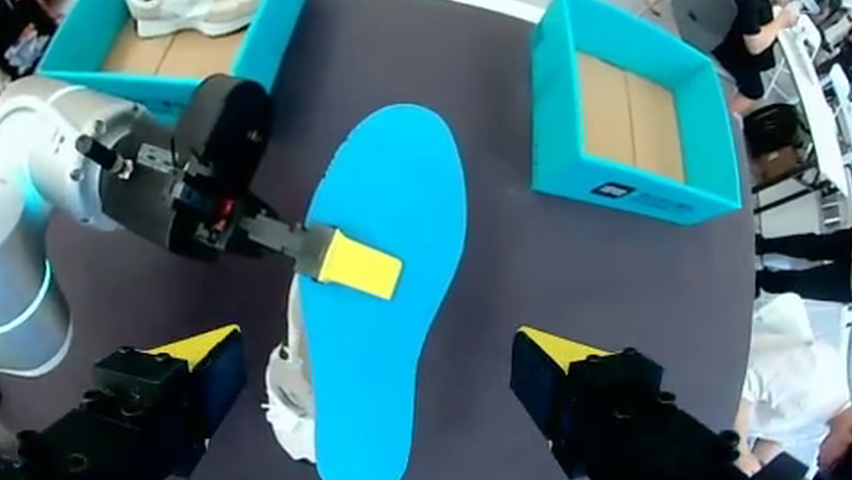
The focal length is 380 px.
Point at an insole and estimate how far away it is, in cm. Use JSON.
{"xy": [373, 375], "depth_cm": 18.9}
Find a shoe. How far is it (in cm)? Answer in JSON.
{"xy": [287, 391], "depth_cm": 30.7}
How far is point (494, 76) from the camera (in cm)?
57.1
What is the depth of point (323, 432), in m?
0.193
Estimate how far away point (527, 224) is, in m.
0.513
